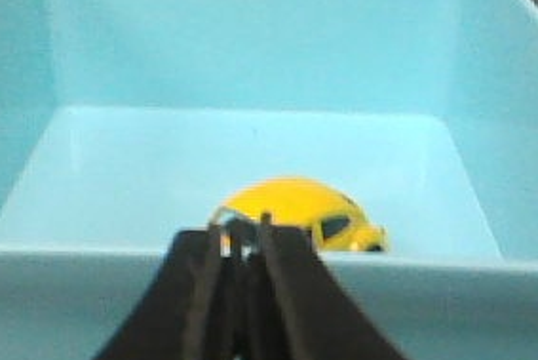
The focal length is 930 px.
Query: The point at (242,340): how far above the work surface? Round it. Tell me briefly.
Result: It's 0.14 m up.
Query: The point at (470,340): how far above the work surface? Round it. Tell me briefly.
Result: Its height is 0.08 m.
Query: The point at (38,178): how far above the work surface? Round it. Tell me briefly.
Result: Its height is 0.00 m.
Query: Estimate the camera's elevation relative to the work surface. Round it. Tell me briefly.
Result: The camera is at 0.21 m.
